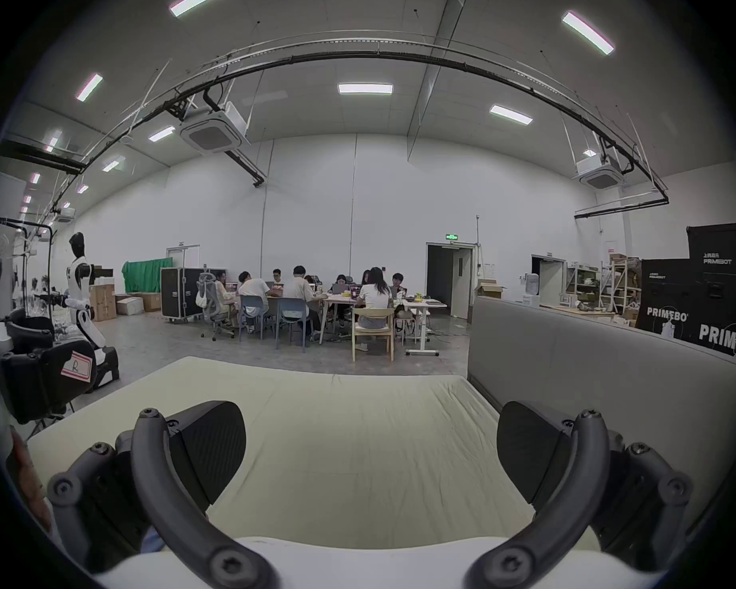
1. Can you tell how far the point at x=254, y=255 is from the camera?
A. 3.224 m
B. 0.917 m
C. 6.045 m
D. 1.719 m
C.
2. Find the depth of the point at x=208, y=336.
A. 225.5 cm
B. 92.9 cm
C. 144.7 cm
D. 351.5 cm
D.
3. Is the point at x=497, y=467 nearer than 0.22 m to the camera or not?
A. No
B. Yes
A.
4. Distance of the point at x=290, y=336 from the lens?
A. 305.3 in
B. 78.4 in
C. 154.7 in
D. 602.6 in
C.
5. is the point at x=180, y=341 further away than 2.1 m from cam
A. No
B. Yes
B.
